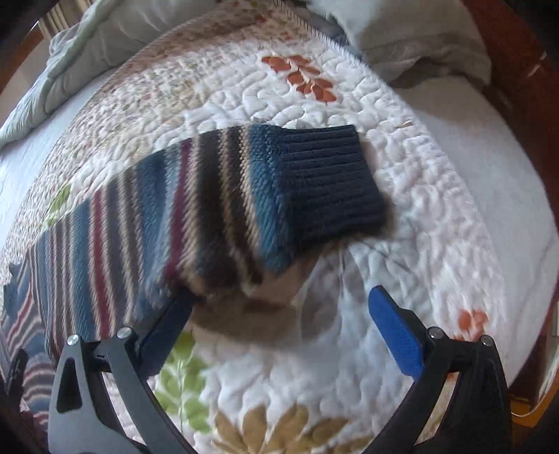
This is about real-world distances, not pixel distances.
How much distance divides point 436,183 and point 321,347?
0.617 feet

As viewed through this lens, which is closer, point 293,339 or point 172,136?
point 293,339

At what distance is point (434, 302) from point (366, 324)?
7.2cm

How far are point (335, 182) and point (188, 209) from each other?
0.115m

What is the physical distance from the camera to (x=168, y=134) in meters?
0.193

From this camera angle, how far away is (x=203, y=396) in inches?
5.15

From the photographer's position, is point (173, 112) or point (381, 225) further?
point (173, 112)

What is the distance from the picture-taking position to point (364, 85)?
19.5cm

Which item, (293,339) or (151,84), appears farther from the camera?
(151,84)

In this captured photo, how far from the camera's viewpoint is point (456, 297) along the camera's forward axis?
14.9 cm

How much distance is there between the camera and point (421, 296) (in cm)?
15.3

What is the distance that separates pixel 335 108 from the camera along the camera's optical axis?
19.1cm

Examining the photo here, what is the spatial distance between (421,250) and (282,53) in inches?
11.12

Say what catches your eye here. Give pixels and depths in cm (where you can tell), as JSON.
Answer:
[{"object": "pale pillow", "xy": [412, 38]}, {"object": "dark navy ribbed cuff", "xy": [332, 181], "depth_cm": 16.7}, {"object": "white floral quilt", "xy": [401, 244], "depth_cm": 16.3}]

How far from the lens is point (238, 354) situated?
0.144 m

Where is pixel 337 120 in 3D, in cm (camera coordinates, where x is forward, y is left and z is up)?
(18.8, -5.6, 10.8)

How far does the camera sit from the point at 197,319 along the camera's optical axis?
5.94 inches

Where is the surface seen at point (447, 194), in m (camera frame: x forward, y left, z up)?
(0.169, -0.171, 0.036)
